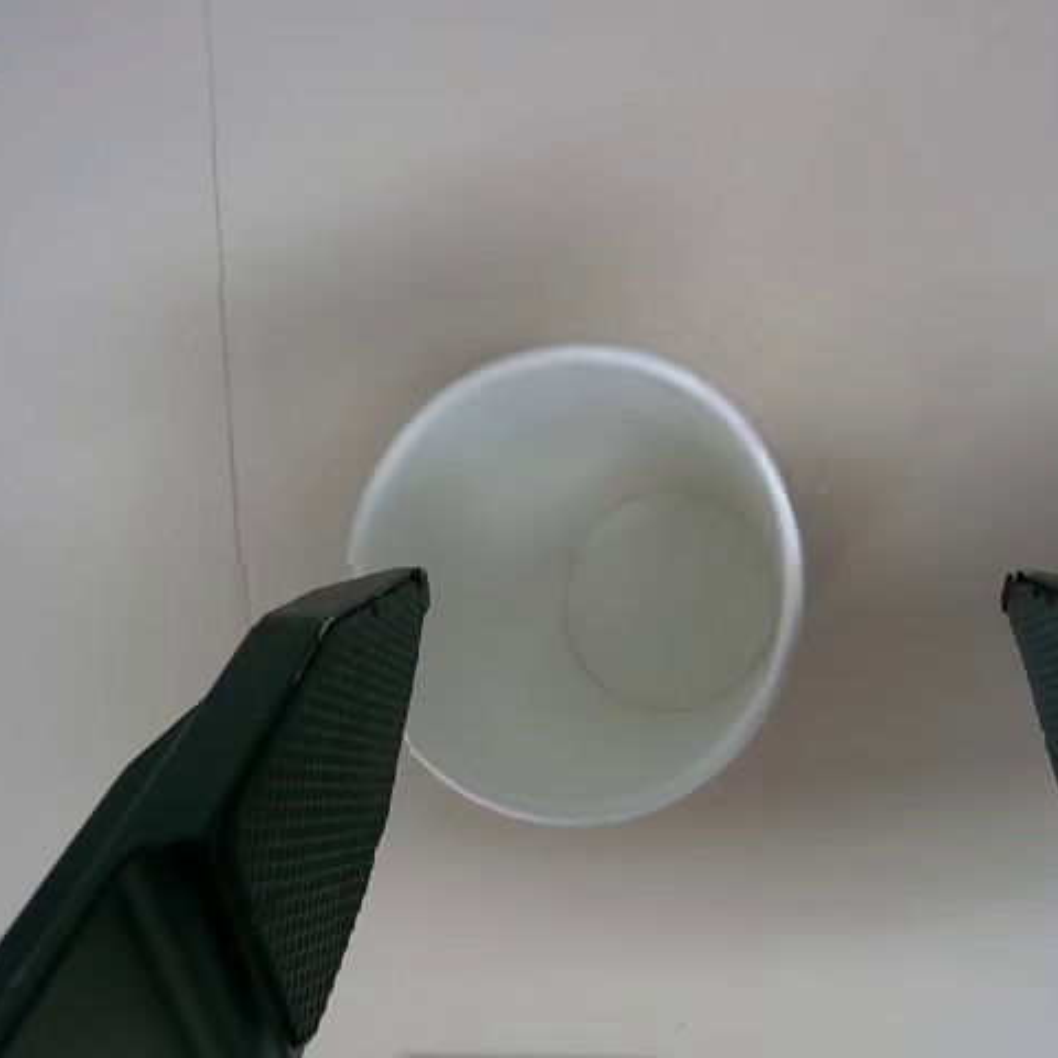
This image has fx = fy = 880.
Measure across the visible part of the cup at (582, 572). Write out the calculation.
Real size ≈ 7.8 cm
Endpoints: (514, 357), (658, 806)
Apparent size = √((658 − 514)² + (806 − 357)²) = 472 px
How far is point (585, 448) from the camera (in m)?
0.184
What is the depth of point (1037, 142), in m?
0.202
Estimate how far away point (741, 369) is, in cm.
21.4
